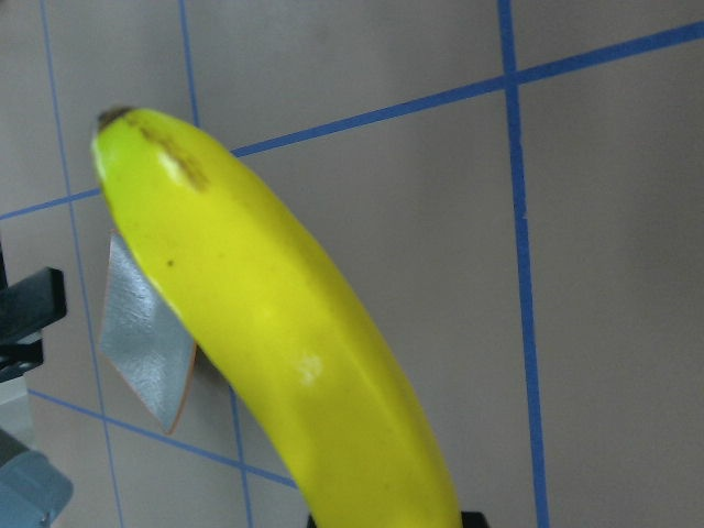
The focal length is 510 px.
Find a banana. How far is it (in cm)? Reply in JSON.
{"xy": [245, 277], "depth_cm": 11.4}
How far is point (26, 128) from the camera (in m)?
0.972
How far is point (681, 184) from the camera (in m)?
0.324
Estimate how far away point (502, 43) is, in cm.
38.2
